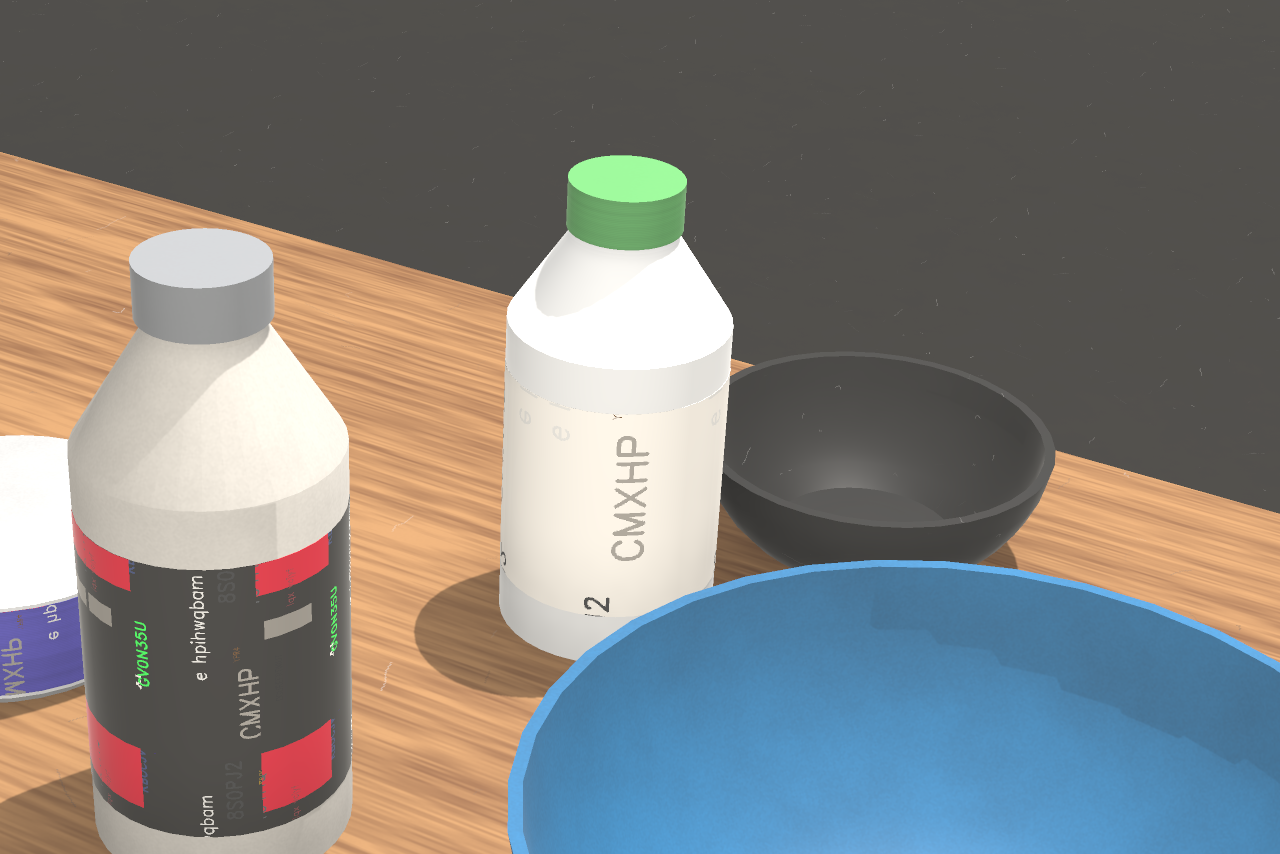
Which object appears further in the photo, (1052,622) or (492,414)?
(492,414)

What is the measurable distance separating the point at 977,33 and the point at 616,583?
8.193 ft

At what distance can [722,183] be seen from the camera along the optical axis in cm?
254.4

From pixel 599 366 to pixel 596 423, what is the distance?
0.053ft

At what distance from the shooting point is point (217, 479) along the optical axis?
494 mm

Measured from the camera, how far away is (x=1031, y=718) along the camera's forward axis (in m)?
0.55

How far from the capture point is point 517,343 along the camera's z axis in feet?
1.97

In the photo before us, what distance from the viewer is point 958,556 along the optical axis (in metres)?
0.64

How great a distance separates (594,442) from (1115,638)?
13.9 cm

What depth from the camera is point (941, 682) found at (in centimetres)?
55.7

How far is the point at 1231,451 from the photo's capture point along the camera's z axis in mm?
2076

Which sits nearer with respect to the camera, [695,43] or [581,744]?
[581,744]

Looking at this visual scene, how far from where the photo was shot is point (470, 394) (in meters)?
0.76

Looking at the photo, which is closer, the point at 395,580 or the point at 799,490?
the point at 395,580

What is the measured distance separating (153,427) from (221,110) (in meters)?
2.22

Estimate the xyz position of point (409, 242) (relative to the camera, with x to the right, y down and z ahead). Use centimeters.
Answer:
(-23.2, -18.6, 237.1)

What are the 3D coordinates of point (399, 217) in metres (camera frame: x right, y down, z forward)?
(-0.247, -0.215, 2.423)

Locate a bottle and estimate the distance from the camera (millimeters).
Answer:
(213,569), 500 millimeters
